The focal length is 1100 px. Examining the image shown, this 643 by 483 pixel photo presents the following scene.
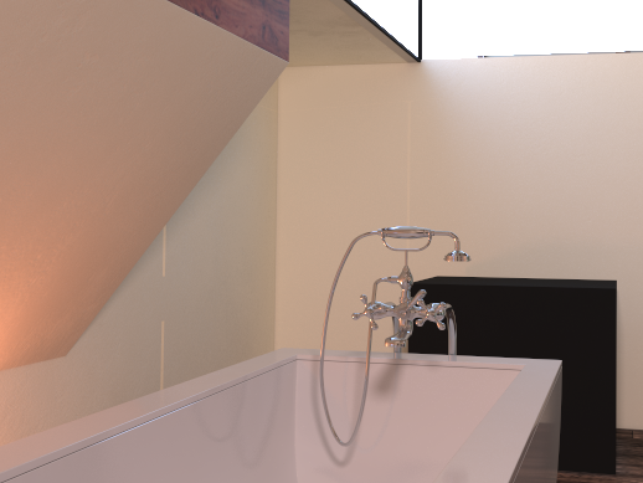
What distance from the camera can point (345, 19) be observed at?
4726 mm

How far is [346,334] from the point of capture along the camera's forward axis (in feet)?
19.9

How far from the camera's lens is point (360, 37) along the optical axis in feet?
17.0

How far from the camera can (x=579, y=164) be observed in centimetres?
572

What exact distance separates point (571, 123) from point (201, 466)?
3.87 metres

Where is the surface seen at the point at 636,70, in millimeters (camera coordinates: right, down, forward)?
(1610, -879, 5651)

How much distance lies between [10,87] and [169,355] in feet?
8.32

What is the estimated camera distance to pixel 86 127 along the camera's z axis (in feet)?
8.94

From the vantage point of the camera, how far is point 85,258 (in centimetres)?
333

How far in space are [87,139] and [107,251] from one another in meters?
0.72

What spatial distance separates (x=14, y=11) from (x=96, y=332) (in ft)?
6.79

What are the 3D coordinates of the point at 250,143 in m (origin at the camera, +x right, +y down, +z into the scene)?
(-0.37, -0.51, 5.68)

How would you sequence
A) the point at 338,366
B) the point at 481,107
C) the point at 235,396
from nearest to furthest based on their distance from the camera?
the point at 235,396
the point at 338,366
the point at 481,107

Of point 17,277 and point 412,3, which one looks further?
point 412,3

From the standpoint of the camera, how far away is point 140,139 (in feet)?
10.0

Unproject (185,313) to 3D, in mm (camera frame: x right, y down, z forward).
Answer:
(-603, 318, 4875)

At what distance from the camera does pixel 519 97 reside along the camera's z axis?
580 cm

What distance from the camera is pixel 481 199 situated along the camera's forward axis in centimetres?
585

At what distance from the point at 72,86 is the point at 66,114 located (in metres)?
0.10

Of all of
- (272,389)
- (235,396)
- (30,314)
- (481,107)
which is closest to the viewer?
(235,396)

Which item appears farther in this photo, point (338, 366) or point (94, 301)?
point (94, 301)

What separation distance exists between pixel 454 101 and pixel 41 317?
3126mm

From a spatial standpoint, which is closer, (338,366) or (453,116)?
(338,366)
